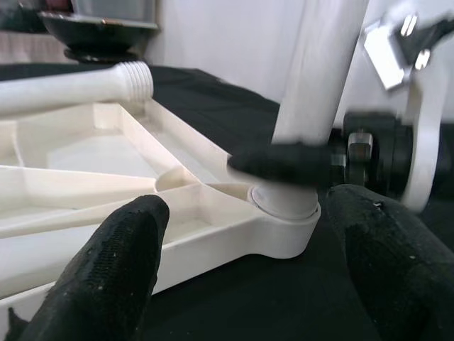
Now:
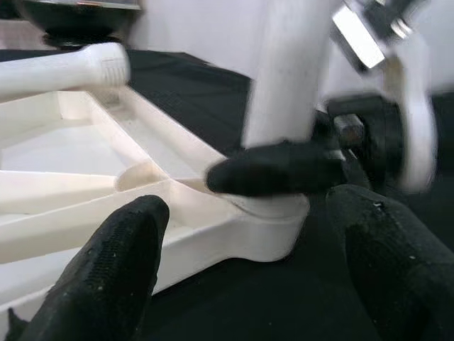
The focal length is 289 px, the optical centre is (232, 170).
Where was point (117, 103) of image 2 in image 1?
[143, 115]
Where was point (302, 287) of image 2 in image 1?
[313, 278]
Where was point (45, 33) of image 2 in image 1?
[66, 47]
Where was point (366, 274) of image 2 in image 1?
on the gripper
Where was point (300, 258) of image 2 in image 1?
[310, 255]
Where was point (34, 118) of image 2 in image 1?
[72, 126]
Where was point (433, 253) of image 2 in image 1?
on the gripper
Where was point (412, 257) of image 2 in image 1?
on the gripper
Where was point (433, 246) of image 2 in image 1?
on the gripper
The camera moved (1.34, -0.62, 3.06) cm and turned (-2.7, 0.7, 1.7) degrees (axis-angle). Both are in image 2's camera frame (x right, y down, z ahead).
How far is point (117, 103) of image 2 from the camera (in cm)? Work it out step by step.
Same point in image 1: (143, 115)
Lens distortion: small
Corrected for the turn = (143, 115) rotated by (2.7, -0.7, -1.7) degrees = (136, 103)
Disparity in x = 136 - 117 = 19 px
Pixels from centre = 136 - 232 = -96 px
Depth = (focal length · move right - pixels from centre · move ahead) / disparity = (289 · 1.34 - (-96) · 3.06) / 19 = (387.26 - (-293.76)) / 19 = 681.02 / 19 = 35.8 cm
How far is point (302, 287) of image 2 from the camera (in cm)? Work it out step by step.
Same point in image 1: (313, 278)
Lens distortion: small
Corrected for the turn = (313, 278) rotated by (2.7, -0.7, -1.7) degrees = (311, 260)
Disparity in y = 260 - 287 = -27 px
Pixels from centre = 260 - 170 = 90 px
Depth = (focal length · move down - pixels from centre · move ahead) / disparity = (289 · (-0.62) - 90 · 3.06) / (-27) = (-179.18 - 275.4) / (-27) = -454.58 / (-27) = 16.8 cm
